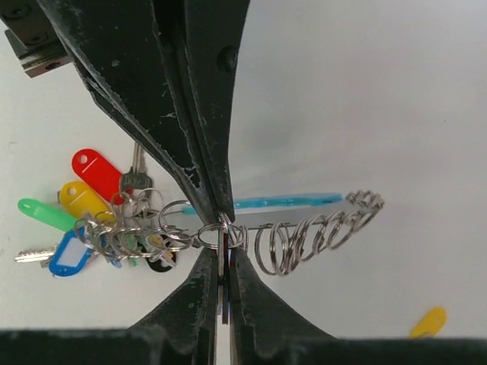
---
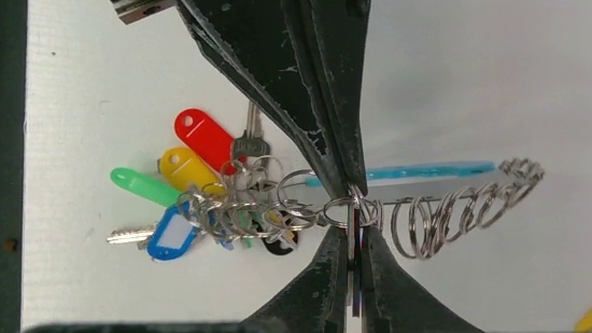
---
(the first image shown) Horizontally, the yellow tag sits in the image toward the left.
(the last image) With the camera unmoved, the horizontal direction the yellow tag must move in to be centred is right.
